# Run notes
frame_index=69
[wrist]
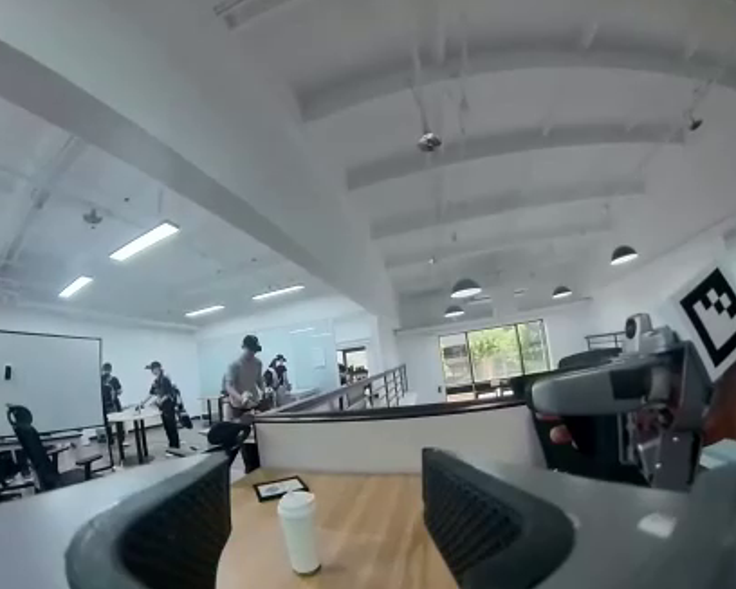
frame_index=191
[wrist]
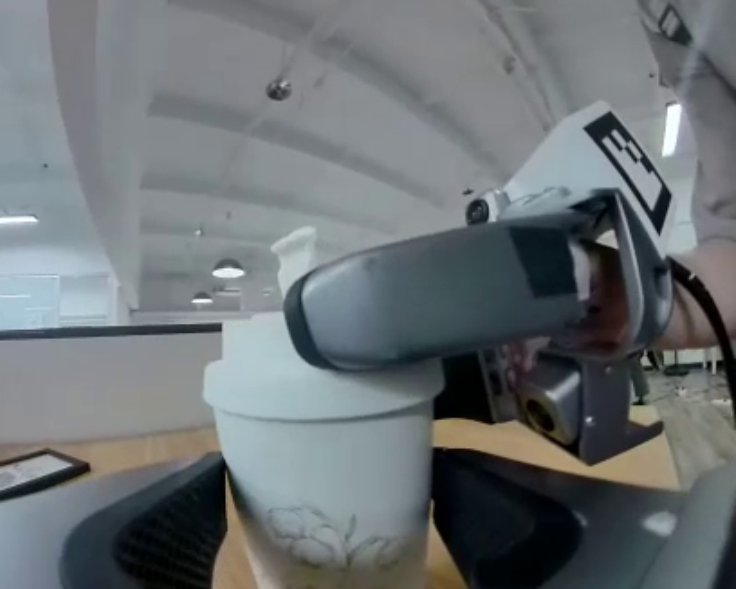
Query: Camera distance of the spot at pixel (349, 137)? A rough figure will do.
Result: 3.8 m
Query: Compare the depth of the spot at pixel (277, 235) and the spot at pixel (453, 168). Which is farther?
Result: the spot at pixel (277, 235)
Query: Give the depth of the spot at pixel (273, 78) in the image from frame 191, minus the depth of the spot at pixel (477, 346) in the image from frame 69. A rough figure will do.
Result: -3.4 m
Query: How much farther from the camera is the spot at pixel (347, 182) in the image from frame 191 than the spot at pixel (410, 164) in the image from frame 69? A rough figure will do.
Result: 1.2 m
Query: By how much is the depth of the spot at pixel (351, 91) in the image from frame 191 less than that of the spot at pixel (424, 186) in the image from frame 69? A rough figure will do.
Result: 1.3 m
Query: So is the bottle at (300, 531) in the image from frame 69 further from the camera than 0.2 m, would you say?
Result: yes
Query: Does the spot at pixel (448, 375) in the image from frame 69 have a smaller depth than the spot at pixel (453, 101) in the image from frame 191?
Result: no
